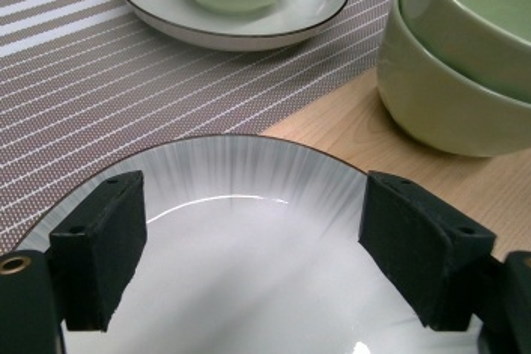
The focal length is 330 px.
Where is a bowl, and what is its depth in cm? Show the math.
Pixel: (462, 118)
Opposite edges: (380, 47), (515, 152)
Span in pixels = √((515 - 380)² + (152 - 47)²) = 171 px
Physical span ≈ 9.0 cm
Depth = focal length × physical span / span in pixels = 330 × 9.0 / 171 = 17.4 cm
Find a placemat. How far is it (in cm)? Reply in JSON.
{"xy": [66, 88], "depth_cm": 21.1}
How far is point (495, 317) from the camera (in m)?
0.06
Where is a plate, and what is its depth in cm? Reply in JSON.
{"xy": [251, 26], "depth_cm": 24.9}
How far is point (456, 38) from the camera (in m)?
0.14
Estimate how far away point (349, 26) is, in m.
0.27
